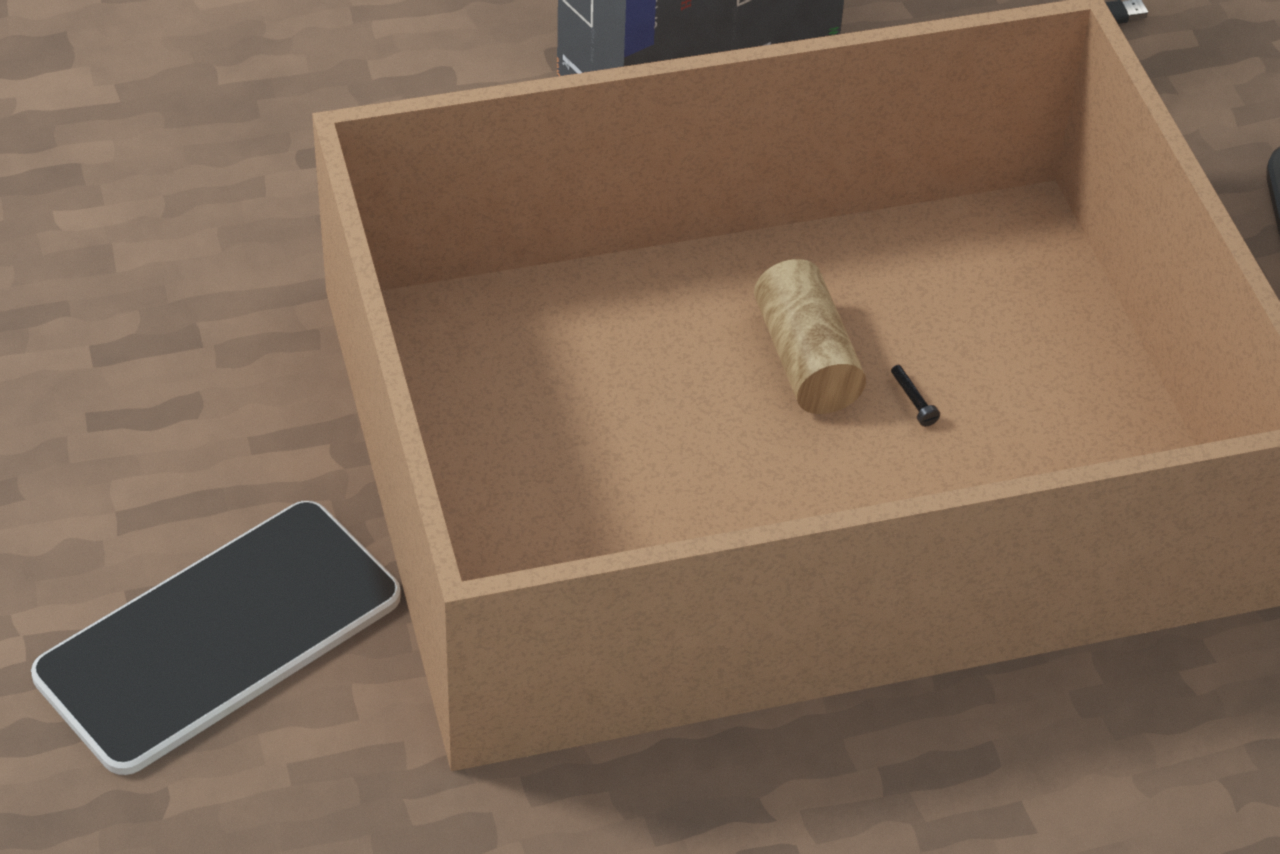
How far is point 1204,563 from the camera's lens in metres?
1.189

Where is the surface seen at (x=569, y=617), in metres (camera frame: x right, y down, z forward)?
(-0.029, 0.079, 1.095)

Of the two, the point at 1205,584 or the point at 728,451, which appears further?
the point at 728,451

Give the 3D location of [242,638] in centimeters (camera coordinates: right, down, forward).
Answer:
(-17.8, 9.5, 118.9)

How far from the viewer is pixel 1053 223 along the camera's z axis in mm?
1392

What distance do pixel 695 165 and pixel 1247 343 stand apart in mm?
293

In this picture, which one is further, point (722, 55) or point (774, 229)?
point (774, 229)

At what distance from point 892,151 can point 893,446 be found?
0.561ft

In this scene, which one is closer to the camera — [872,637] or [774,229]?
[872,637]

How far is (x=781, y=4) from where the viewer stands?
4.664 ft

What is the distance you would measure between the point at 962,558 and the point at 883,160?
302 millimetres

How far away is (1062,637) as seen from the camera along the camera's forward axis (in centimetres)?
120.3

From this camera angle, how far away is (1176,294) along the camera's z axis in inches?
50.52

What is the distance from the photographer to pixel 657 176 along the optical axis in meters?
1.334

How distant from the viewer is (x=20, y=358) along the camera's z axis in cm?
130.8

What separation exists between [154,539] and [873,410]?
1.153ft

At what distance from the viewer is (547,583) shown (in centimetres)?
107.4
